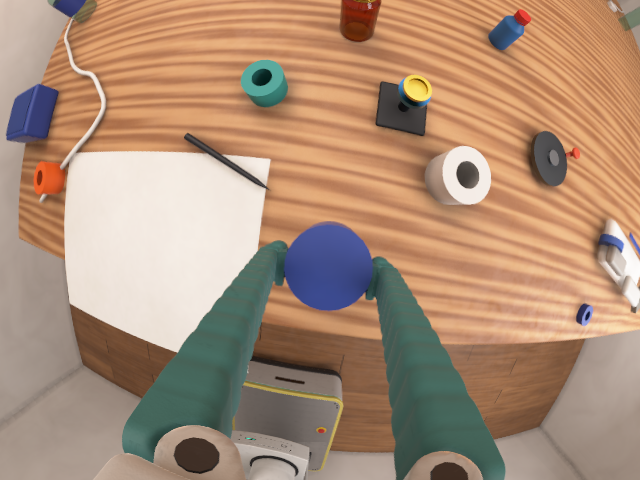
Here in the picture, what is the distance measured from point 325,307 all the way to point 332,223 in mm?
90

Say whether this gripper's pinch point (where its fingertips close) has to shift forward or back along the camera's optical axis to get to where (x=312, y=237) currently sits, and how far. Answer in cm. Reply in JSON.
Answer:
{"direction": "back", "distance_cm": 4.7}

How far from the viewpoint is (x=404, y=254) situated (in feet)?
1.410

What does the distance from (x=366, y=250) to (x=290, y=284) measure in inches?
3.33

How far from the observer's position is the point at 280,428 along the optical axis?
101.4 cm

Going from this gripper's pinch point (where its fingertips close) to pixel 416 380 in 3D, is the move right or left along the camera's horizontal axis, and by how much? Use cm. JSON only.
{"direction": "right", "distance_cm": 2.7}

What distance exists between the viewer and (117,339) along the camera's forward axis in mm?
1311

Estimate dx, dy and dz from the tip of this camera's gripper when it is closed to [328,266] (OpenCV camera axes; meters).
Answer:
(0.000, -0.008, -0.044)

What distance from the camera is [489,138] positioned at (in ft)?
1.300

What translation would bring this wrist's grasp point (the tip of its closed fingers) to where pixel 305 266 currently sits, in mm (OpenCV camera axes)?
(-23, -8, -43)

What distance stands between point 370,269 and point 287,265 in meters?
0.084

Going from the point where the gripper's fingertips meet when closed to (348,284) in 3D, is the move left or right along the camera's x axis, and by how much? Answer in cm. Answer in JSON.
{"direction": "right", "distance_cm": 2.0}

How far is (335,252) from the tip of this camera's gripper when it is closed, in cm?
5.2

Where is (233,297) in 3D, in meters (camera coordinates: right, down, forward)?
(-0.047, 0.031, 0.132)

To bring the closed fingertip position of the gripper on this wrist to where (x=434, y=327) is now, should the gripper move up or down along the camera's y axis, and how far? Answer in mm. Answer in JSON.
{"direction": "down", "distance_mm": 134}

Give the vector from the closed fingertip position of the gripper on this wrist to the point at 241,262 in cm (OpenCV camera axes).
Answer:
(-14.7, 0.5, 13.7)

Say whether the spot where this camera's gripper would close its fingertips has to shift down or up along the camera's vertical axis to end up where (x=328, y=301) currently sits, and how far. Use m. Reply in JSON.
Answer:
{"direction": "down", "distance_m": 0.029}

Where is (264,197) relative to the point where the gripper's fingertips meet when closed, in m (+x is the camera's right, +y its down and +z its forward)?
(-0.102, -0.106, 0.123)

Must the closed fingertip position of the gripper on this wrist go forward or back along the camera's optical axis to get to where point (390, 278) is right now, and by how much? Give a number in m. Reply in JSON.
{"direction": "back", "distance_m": 0.068}

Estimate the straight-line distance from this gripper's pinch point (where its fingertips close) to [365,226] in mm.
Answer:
153
